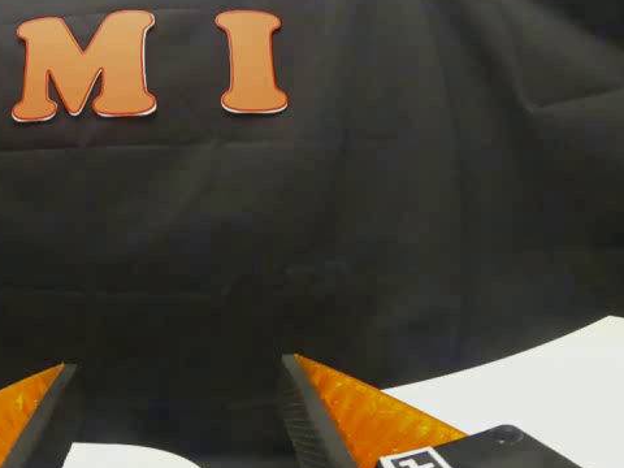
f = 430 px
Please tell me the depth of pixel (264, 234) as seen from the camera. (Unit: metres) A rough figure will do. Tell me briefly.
The distance between the lens and pixel (264, 234) is 1.08 meters.
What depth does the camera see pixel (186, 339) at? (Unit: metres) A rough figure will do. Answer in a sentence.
As far as I can tell, pixel (186, 339) is 1.05 meters from the camera.
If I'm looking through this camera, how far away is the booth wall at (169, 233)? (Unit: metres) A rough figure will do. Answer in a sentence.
The distance from the camera to the booth wall at (169, 233) is 1.02 meters.
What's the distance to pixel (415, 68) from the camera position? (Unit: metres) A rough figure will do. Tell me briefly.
Pixel (415, 68) lies at roughly 1.14 meters from the camera.
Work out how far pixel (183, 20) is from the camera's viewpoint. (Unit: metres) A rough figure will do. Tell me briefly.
The depth of pixel (183, 20) is 0.99 meters.
